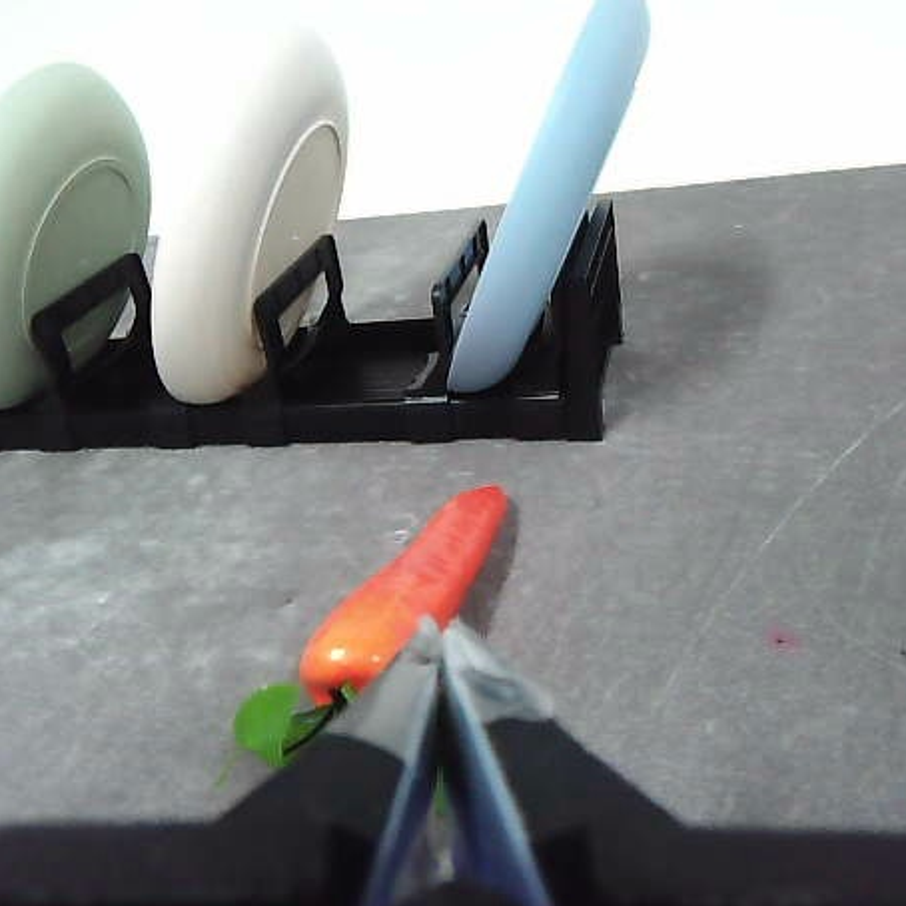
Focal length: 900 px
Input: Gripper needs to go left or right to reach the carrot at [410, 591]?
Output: Left.
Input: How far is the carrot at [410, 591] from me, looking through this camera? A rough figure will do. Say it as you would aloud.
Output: Thirty centimetres.
